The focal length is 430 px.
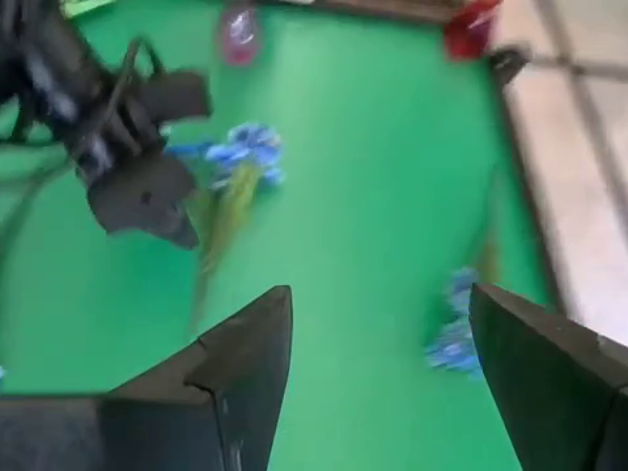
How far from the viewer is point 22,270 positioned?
42.0cm

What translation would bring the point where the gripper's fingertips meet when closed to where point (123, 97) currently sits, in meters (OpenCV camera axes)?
(-0.149, -0.115, 0.195)

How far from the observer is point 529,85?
192.2cm

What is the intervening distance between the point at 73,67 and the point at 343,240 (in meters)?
0.313

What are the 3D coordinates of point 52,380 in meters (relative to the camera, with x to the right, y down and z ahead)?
(-0.232, 0.129, 0.389)

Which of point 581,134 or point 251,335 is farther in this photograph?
point 581,134

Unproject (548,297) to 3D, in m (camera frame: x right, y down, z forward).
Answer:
(0.292, 0.077, 0.514)

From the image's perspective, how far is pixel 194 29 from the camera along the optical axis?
0.578 metres

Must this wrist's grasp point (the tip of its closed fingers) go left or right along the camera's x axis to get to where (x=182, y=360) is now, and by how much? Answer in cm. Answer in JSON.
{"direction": "left", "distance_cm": 3.7}

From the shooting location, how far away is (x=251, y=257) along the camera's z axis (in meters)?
0.469

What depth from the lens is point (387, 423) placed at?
42.7 cm

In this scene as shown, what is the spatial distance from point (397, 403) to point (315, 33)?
0.512 metres

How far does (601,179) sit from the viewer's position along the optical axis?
69.99 inches

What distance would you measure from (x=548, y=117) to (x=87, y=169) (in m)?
2.049

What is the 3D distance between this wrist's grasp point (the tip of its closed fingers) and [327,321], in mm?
356

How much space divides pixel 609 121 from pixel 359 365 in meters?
2.130

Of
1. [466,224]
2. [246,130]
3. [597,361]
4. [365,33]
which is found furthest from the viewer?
[365,33]

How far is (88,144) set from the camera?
0.289 meters

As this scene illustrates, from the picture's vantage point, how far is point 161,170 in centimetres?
27.3

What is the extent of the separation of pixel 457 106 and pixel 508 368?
60.7 centimetres

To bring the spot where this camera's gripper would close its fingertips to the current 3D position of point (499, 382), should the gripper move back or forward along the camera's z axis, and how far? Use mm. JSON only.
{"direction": "back", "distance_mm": 20}

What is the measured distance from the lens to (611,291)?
1560 millimetres

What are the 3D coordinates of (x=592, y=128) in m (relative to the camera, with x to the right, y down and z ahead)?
(1.287, -0.493, 1.892)

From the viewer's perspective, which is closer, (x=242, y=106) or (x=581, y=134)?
(x=242, y=106)

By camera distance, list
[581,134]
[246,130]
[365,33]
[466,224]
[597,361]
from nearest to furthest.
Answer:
[597,361] < [246,130] < [466,224] < [365,33] < [581,134]

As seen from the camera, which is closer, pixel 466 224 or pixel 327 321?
pixel 327 321

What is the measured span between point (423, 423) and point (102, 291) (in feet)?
1.143
